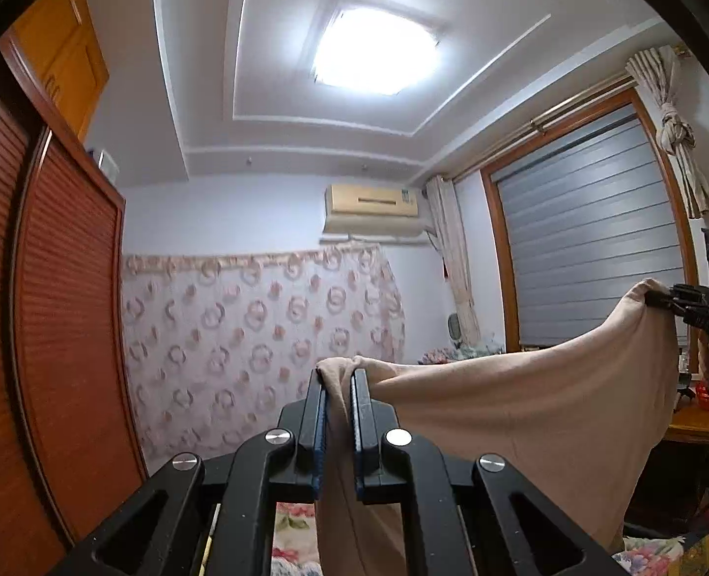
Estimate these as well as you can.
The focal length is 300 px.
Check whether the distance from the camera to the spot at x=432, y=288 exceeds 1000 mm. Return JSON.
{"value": true}
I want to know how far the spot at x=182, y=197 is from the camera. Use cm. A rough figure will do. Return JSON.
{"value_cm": 194}
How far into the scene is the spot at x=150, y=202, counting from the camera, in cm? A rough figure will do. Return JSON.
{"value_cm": 184}
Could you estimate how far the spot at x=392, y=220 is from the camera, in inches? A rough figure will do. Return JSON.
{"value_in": 95}
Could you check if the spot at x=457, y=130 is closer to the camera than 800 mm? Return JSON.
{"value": false}
